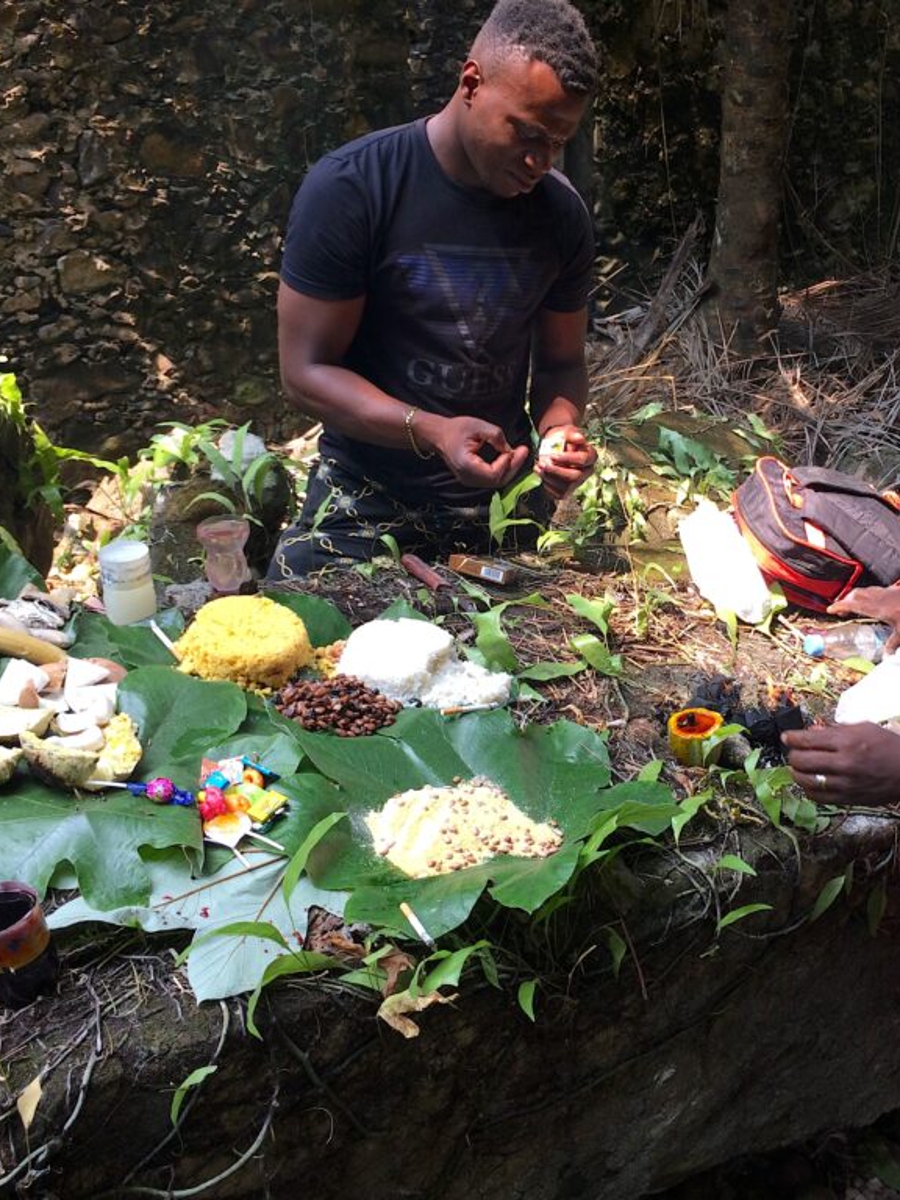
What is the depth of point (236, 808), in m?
1.983
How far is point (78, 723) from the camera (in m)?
2.084
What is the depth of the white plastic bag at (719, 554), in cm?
308.8
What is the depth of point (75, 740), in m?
2.047
